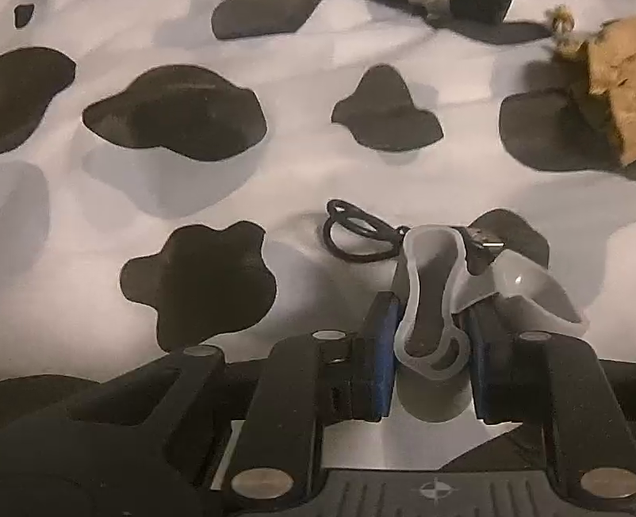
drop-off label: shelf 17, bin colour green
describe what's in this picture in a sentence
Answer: A gripper with blue-lined pads is positioned around a grey, rubbery-looking case with a black cord loop, over white fabric with dark cow-print patches.
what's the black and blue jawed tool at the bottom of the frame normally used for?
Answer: It's used for gripping and holding objects.
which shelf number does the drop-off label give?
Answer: The label gives shelf 17.
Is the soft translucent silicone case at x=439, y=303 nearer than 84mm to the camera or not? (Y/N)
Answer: N
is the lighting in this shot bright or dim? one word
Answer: Dim
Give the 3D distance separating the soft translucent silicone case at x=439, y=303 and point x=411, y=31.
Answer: 189mm
